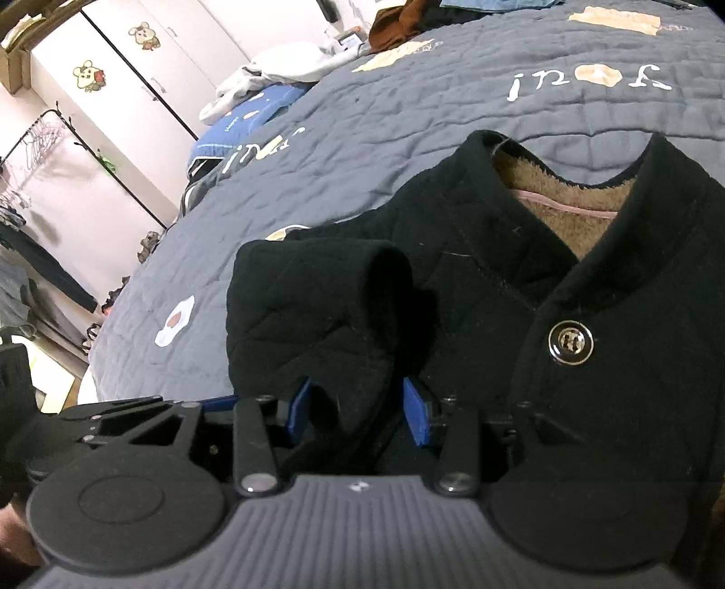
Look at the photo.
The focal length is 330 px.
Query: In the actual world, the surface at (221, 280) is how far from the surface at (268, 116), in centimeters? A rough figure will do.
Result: 72cm.
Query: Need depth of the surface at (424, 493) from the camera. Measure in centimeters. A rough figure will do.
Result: 5cm.
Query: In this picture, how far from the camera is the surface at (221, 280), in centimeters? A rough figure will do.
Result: 34cm.
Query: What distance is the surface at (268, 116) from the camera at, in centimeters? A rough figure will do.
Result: 83cm.
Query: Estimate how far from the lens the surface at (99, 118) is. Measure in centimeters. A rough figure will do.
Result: 123cm.
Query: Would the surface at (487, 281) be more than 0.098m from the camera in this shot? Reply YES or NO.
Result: YES.
